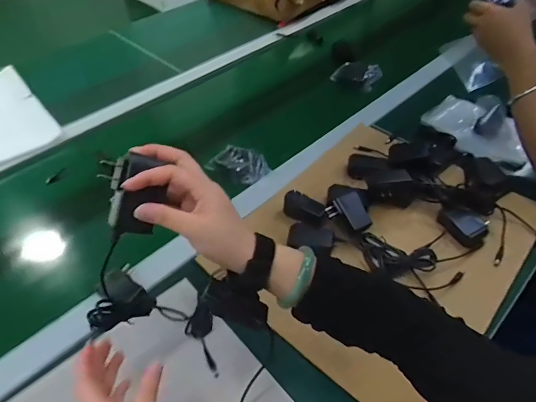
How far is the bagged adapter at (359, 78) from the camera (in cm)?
100.5
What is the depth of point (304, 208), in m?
0.648
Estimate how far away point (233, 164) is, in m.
0.755
